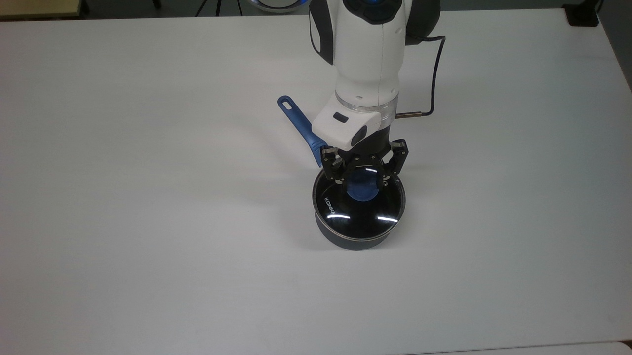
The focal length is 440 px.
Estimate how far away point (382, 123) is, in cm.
60.2
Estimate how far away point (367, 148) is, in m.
0.64
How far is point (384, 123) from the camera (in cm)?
60.4
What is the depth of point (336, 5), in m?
0.53
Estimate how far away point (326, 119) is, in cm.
59.0
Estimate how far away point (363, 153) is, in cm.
65.1
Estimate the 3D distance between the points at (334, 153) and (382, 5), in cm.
25.7
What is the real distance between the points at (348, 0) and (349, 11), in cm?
1.4
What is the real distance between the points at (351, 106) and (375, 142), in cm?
8.1
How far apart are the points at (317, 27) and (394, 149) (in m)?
0.23
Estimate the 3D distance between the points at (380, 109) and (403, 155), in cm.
13.9
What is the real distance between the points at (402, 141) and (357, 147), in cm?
9.8
